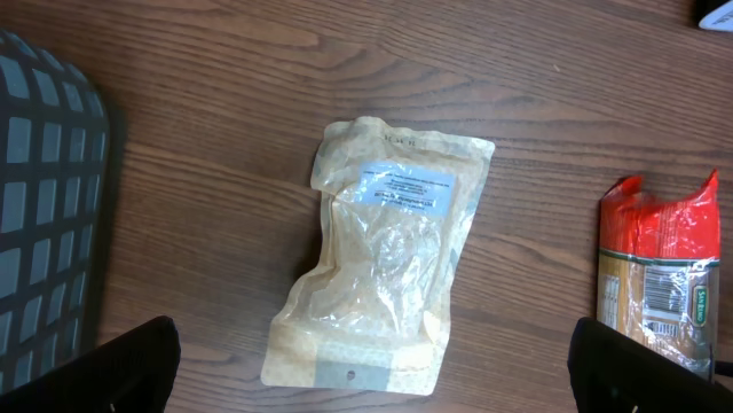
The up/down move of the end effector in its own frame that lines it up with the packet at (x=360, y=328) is 5.6 inches down.
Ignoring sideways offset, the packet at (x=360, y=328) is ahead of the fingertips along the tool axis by 6.0 inches.
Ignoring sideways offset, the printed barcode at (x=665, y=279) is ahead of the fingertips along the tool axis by 6.6 inches.
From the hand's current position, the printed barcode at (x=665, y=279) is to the right.
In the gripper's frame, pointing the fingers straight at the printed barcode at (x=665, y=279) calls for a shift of 9.3 inches to the right and 4.2 inches down.
